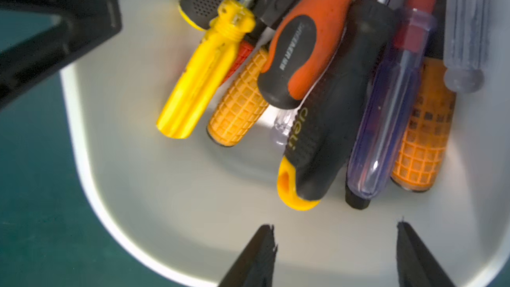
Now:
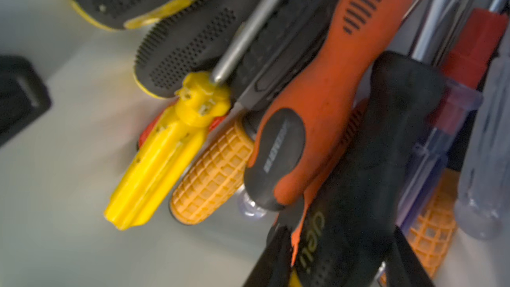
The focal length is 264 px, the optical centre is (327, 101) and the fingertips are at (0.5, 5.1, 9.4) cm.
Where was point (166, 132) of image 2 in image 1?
[207, 43]
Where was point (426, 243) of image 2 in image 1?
[417, 163]
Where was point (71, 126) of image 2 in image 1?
[133, 53]
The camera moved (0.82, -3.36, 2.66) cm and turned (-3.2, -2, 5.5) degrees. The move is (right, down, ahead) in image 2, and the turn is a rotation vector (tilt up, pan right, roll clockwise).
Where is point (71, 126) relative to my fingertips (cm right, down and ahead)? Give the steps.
Same point in image 1: (133, 53)
Lens distortion: small, but non-square pixels can throw off triangulation
Depth by eye ≈ 10.1 cm
Right of the camera = (x - centre x) * depth / focal length = (71 - 327) * 10.1 / 264 = -9.8 cm
Down from the camera = (y - centre y) * depth / focal length = (126 - 101) * 10.1 / 264 = 1.0 cm
From the fingertips = (right, down, depth) - fingertips = (-9.8, 1.0, 10.1) - (0.5, 5.1, 9.4) = (-10.3, -4.1, 0.7) cm
Between the fingers? no
